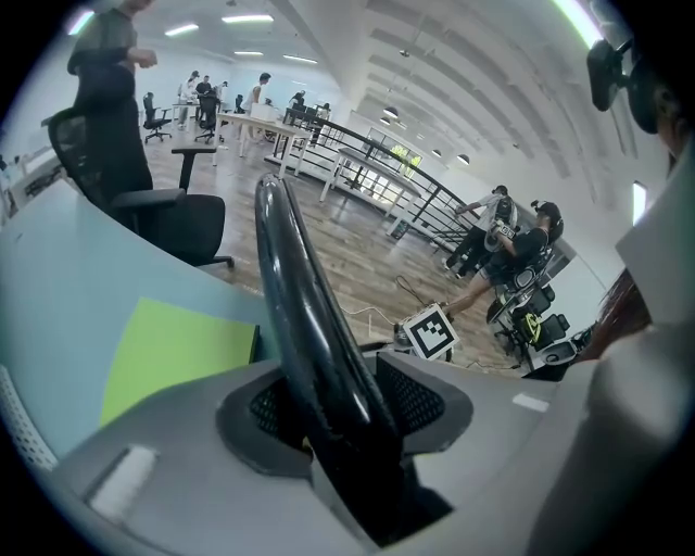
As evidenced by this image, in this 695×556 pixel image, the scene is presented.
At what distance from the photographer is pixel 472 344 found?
5.277ft

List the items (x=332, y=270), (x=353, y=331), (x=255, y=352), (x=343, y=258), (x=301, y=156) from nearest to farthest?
(x=255, y=352) < (x=353, y=331) < (x=332, y=270) < (x=343, y=258) < (x=301, y=156)

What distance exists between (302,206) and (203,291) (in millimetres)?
1923

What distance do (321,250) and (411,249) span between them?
60.10 inches

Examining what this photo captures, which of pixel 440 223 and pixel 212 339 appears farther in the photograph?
pixel 440 223

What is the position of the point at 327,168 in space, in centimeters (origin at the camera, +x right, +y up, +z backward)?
(-34.1, 188.3, -263.6)

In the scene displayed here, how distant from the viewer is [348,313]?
119.6 cm

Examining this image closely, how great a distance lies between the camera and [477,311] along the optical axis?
7.220ft

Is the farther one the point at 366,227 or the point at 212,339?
the point at 366,227

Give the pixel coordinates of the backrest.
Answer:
(122, 152)

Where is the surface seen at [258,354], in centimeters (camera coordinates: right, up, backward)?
(-10.4, -9.7, -17.0)

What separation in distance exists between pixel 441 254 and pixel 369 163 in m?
2.182

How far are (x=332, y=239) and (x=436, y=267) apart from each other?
1.760 meters

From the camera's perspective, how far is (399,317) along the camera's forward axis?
4.562 ft

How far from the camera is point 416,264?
2.183 m

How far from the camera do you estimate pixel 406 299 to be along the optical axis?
160.3cm

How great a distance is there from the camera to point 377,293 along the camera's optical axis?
4.823 ft

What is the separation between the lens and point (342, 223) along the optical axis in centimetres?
202.5
